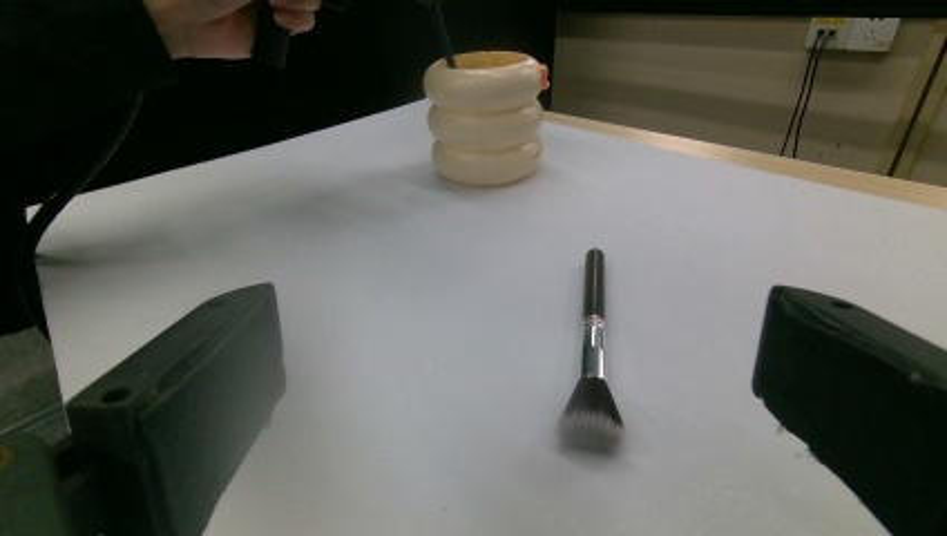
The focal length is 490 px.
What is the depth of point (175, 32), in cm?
32.3
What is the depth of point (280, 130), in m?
0.92
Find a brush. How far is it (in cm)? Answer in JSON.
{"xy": [592, 336], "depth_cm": 24.1}
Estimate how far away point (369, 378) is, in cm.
24.1
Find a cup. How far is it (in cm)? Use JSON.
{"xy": [485, 117], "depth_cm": 39.3}
